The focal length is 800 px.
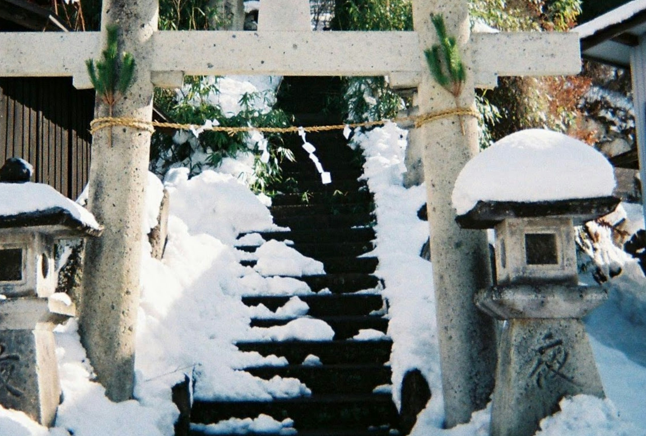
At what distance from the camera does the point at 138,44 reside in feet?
21.4

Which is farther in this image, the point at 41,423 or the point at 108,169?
the point at 108,169

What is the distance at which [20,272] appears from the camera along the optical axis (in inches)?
223

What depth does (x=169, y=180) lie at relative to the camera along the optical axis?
12.1 meters

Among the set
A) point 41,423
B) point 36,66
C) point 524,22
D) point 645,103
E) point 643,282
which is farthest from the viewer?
point 524,22

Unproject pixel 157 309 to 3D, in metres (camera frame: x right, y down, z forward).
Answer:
(-1.61, 0.89, 7.80)

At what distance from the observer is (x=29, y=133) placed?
1088 centimetres

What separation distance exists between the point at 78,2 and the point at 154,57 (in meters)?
6.63

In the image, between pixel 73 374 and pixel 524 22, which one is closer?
pixel 73 374

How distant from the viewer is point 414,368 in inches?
270

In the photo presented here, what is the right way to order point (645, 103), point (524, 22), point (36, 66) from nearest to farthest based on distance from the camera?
point (36, 66), point (645, 103), point (524, 22)

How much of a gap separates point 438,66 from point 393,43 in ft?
1.49

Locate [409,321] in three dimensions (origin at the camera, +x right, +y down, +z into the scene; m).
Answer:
(0.80, 0.95, 7.61)

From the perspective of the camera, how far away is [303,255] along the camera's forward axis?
977cm

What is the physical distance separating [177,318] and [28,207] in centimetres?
281

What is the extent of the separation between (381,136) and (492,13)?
3614mm

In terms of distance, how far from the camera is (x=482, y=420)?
6.00 m

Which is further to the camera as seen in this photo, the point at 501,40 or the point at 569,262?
the point at 501,40

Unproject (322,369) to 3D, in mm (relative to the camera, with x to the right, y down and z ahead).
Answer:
(-10, 1378, 7448)

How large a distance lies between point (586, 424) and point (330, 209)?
21.5 ft

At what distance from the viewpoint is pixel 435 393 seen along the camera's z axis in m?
6.73

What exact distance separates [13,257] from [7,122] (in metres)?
5.15

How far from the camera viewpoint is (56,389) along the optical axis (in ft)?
18.7
